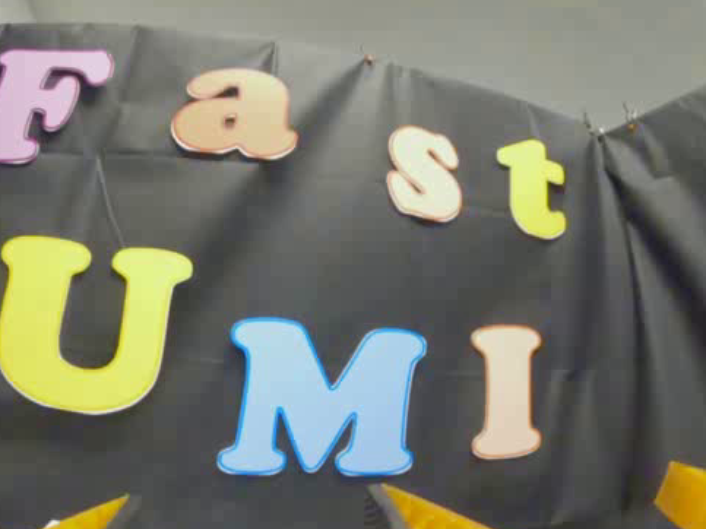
Q1. From where this photo was taken, how far away is pixel (151, 98)?
1. 40 centimetres
2. 84 centimetres
A1. 2.

Q2. From this vantage point, how far off is pixel (89, 398)?
1. 39 centimetres
2. 63 centimetres
A2. 2.

Q3. Estimate how far pixel (89, 398) lies from pixel (268, 390) in the physical scene.
1. 30 centimetres
2. 42 centimetres
A3. 1.

Q4. Depth reading at pixel (591, 155)?
1. 86 centimetres
2. 121 centimetres
A4. 2.

Q5. Compute the depth of pixel (313, 349) in camera coordinates.
1. 23 centimetres
2. 80 centimetres
3. 43 centimetres
A5. 2.

